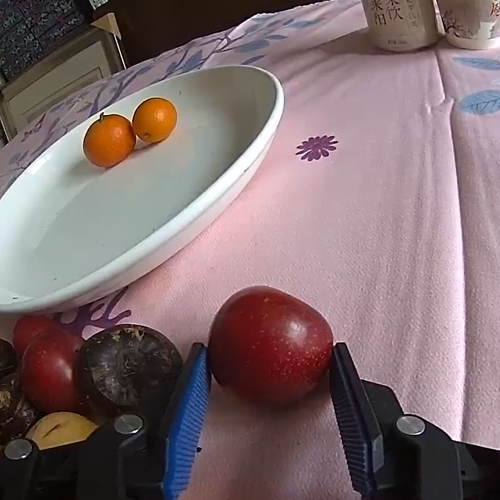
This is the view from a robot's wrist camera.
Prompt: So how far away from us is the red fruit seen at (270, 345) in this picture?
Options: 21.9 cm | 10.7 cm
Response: 10.7 cm

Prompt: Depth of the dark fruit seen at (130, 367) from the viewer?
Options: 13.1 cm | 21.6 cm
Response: 13.1 cm

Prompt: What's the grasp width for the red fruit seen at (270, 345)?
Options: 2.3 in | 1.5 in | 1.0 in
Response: 1.5 in

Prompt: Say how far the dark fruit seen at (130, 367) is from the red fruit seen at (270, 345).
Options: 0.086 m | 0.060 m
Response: 0.060 m

